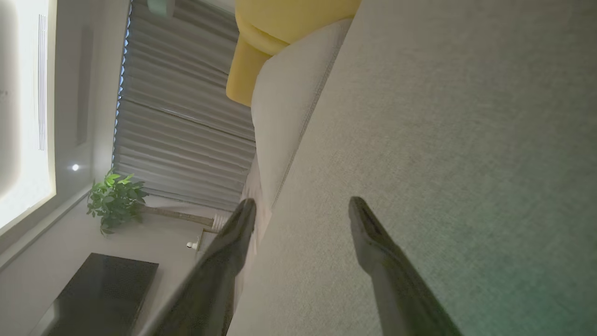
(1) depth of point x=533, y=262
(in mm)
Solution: 90 mm
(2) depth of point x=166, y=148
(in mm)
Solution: 3637 mm
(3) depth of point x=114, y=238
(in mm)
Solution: 2827 mm
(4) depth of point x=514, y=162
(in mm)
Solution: 103 mm
